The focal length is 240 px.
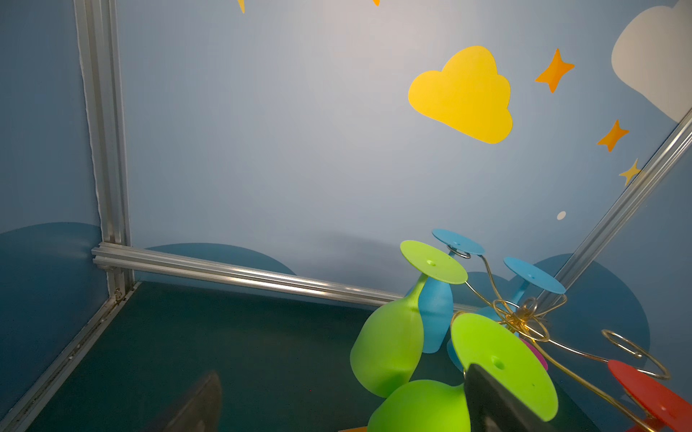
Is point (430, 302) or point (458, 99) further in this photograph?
point (458, 99)

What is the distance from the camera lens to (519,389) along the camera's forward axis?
0.155 metres

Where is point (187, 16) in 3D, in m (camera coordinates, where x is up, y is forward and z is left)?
(0.305, 0.355, 0.222)

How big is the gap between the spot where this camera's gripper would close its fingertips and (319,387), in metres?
0.427

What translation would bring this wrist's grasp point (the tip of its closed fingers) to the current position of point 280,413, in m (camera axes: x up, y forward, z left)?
(-0.219, 0.313, 0.100)

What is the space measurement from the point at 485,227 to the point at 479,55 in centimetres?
36.8

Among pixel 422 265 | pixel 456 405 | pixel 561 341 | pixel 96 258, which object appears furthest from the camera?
pixel 561 341

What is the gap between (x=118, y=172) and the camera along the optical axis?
425 millimetres

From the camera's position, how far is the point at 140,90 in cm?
38.6

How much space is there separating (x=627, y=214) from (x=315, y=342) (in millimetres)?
883

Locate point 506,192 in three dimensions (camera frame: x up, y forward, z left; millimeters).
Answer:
(110, 596, -407)

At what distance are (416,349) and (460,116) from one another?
0.438 metres

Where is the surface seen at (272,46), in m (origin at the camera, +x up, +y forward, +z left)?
(0.288, 0.386, 0.108)

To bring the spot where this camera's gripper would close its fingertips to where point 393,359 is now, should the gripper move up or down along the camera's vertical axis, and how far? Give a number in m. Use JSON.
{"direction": "down", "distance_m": 0.077}

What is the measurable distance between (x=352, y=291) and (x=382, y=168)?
28.8 centimetres

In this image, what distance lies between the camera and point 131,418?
0.340 m

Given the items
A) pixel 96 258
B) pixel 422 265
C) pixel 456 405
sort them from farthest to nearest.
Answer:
pixel 96 258, pixel 422 265, pixel 456 405

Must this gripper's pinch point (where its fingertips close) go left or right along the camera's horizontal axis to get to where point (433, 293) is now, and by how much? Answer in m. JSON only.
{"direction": "right", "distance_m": 0.137}

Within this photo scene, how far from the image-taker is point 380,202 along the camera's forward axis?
55.1cm

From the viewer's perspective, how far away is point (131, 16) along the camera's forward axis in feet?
1.137

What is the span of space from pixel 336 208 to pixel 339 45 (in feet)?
0.900

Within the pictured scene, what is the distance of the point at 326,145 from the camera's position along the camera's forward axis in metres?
0.471

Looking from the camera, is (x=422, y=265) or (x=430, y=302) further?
(x=430, y=302)

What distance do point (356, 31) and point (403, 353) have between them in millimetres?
456

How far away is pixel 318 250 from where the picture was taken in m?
0.583

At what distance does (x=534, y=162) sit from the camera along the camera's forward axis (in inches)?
22.39

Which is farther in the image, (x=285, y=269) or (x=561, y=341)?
(x=561, y=341)
